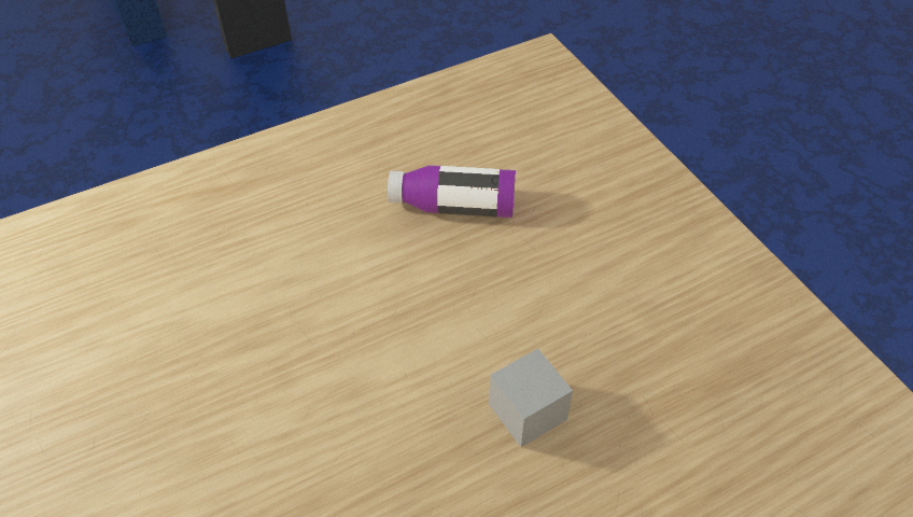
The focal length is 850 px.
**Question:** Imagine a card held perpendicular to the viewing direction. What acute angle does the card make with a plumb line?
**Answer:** 50 degrees

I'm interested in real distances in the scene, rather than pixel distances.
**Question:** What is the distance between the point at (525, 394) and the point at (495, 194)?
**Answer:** 215 mm

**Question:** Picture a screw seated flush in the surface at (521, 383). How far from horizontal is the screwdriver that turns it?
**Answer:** 90 degrees

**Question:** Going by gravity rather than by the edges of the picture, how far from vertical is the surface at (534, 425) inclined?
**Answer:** 0 degrees

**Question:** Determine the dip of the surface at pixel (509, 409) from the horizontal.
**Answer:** 89 degrees

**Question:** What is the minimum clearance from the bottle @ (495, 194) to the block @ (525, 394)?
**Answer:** 166 mm

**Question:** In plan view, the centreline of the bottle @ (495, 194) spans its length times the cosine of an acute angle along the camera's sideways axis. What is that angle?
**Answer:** 5 degrees

